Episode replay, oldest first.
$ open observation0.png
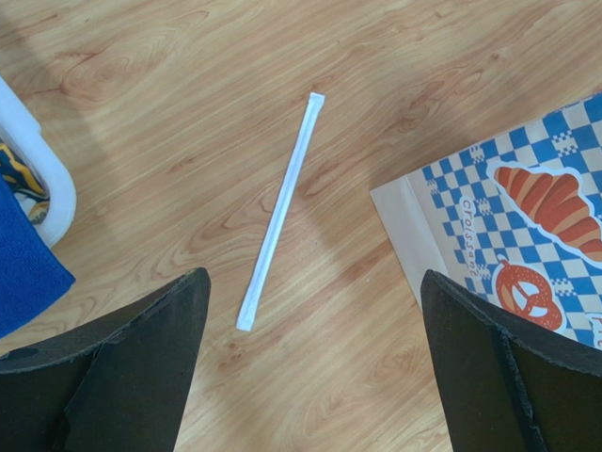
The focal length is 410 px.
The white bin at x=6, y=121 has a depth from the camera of 25 cm.
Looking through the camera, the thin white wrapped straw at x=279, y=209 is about 39 cm away.
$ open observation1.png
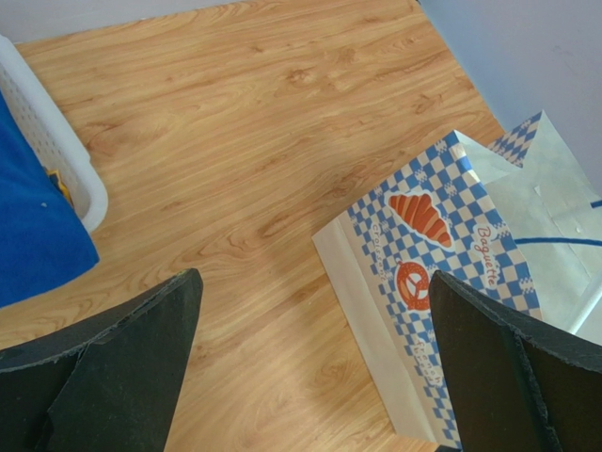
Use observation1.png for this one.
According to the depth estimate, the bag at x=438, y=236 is 36 cm from the camera.
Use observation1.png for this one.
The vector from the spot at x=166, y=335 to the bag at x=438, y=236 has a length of 30 cm.
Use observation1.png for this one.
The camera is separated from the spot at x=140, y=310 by 10 cm.
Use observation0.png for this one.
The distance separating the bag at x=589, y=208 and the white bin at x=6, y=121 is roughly 34 cm.
